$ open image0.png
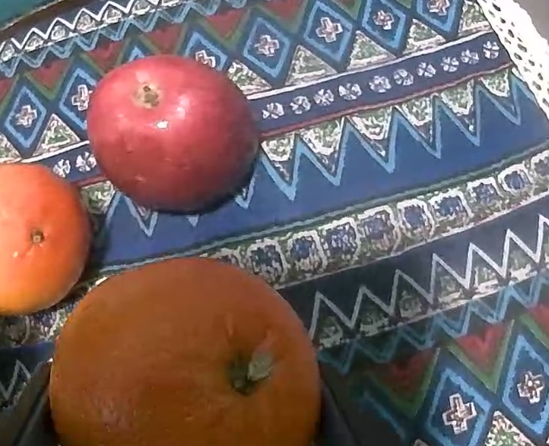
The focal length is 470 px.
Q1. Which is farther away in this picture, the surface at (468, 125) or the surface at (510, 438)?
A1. the surface at (468, 125)

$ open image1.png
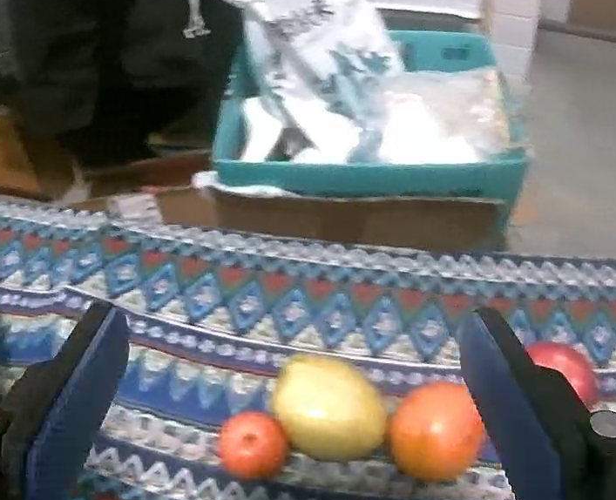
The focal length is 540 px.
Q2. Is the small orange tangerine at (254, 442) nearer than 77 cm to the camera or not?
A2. yes

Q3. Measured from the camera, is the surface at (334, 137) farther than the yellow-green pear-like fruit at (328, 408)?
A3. yes

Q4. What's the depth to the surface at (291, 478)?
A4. ~34.6 cm

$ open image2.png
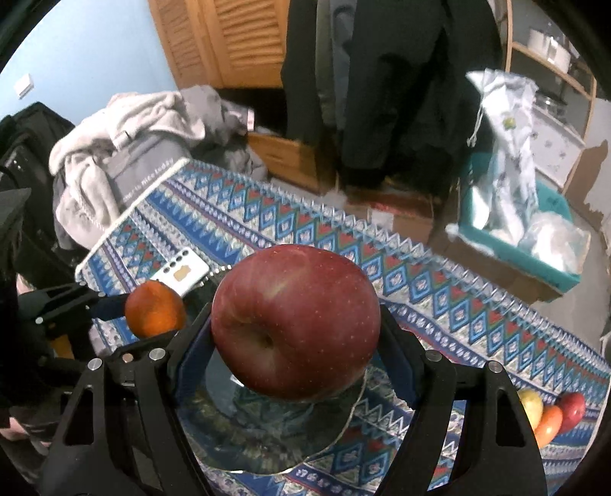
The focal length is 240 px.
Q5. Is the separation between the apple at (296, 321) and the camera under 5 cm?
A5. no

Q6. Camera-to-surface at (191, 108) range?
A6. ~53.9 cm

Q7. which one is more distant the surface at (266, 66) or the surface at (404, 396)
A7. the surface at (266, 66)

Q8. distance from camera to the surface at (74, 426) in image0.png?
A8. ~8.1 cm

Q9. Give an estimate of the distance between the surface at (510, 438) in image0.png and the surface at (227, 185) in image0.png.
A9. ~16.1 cm

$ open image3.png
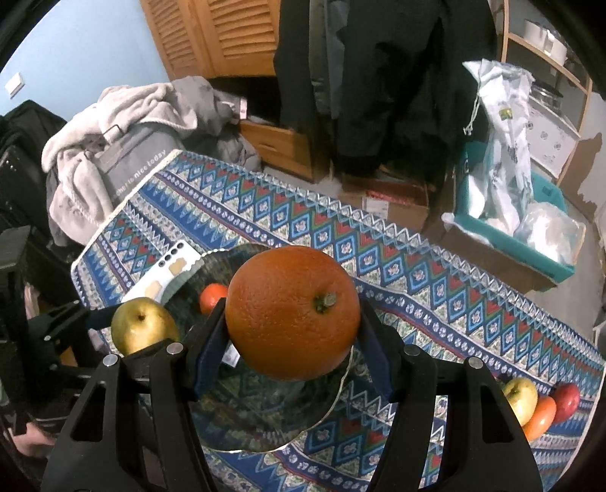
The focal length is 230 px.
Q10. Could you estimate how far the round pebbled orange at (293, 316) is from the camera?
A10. ~8.1 cm

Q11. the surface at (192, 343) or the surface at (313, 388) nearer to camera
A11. the surface at (192, 343)

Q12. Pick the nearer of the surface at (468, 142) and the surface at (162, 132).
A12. the surface at (468, 142)

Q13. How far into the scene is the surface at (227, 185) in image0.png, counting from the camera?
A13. ~20.1 cm

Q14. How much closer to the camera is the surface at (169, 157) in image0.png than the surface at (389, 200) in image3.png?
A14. 43.9 cm

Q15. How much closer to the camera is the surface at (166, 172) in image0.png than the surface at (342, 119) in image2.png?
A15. 27.0 cm

